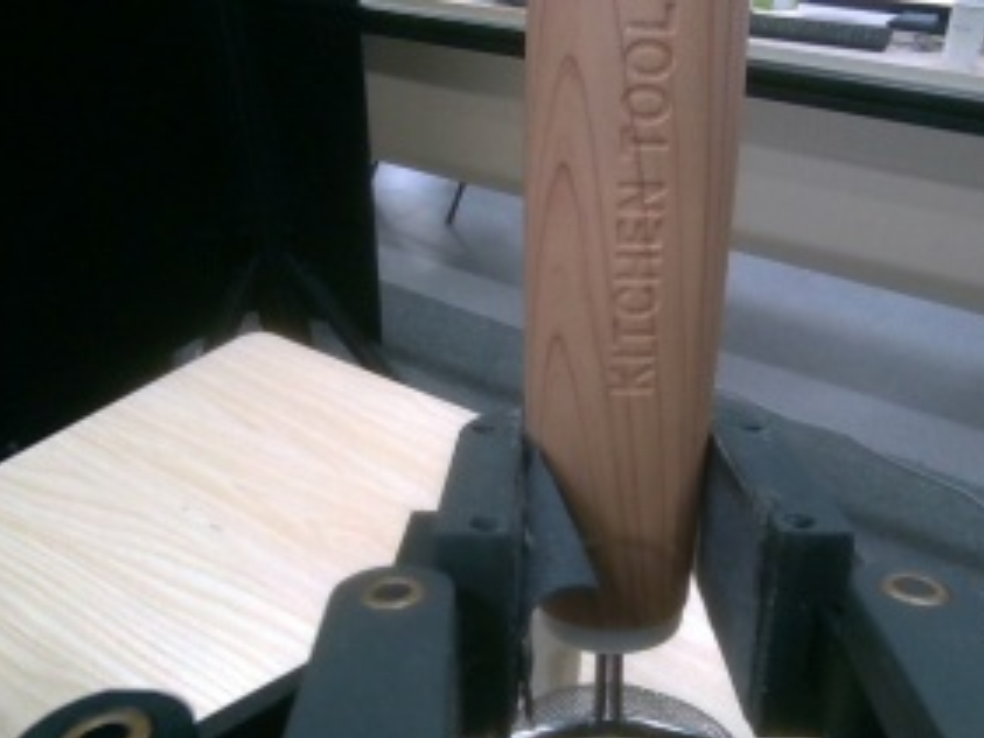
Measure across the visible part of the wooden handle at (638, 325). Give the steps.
Real size ≈ 2.3 cm
Edges: (527, 325), (719, 325)
Size in the image = 719 - 527 = 192 px
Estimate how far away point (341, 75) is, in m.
1.358
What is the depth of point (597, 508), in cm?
9.6
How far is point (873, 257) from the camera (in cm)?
153.3
